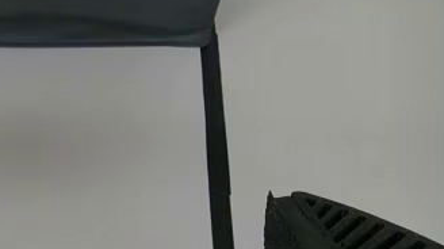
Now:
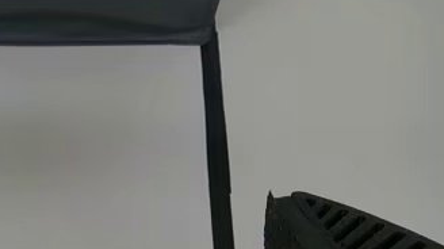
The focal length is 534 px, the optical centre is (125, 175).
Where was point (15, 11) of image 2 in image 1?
[15, 13]
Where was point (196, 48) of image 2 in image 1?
[196, 49]
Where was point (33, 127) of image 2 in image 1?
[33, 129]
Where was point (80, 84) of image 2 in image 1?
[80, 85]
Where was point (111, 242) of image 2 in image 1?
[111, 243]
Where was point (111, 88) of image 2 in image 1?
[111, 89]
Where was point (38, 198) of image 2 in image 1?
[38, 199]
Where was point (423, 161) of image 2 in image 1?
[422, 162]
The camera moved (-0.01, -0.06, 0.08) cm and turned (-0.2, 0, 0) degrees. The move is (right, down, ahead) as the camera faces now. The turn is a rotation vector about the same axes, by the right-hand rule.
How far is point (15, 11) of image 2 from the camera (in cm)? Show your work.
In image 1: (15, 13)
Lens distortion: small
With the camera's turn undone = (15, 13) rotated by (0.2, 0, 0) degrees = (15, 11)
Disparity in x = 15 - 15 = 0 px, too small to triangulate
Depth by eye ≈ 48.9 cm
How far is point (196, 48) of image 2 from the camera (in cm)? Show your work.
In image 1: (196, 49)
Lens distortion: small
With the camera's turn undone = (196, 49) rotated by (0.2, 0, 0) degrees = (196, 47)
Disparity in y = 47 - 48 = -1 px, too small to triangulate
Depth by eye ≈ 53.7 cm
